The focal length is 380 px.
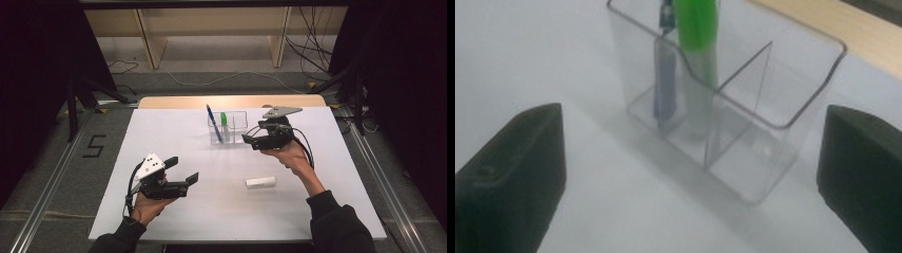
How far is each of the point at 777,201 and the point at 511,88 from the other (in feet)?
0.76

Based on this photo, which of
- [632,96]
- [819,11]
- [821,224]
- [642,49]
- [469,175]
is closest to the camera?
[469,175]

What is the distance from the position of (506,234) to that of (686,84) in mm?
158

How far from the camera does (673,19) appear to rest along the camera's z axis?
0.835 feet

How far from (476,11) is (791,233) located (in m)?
0.37

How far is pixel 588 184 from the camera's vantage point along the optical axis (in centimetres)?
26.5

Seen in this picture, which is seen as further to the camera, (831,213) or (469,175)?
(831,213)

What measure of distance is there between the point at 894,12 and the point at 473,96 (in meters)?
1.58

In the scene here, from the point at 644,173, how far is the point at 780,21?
13.6 cm

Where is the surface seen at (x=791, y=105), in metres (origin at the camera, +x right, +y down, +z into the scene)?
(0.071, -0.014, 0.245)

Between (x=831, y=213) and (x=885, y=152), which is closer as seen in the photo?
(x=885, y=152)

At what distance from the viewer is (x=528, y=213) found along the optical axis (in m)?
0.08

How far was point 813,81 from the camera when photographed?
22.3 centimetres

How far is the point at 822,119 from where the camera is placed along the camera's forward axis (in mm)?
300

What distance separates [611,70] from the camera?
331 millimetres

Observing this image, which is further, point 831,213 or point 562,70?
point 562,70

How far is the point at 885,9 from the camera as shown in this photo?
1478 mm

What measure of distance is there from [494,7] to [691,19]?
27.8 cm

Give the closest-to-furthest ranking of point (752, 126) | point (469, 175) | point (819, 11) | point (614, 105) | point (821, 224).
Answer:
point (469, 175) → point (752, 126) → point (821, 224) → point (614, 105) → point (819, 11)

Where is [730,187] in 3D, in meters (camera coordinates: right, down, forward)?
(0.035, 0.041, 0.265)

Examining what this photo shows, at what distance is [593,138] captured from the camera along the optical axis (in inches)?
11.33

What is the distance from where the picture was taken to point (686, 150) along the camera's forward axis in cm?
27.1

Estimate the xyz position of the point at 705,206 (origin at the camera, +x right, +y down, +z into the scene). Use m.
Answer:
(0.017, 0.053, 0.257)
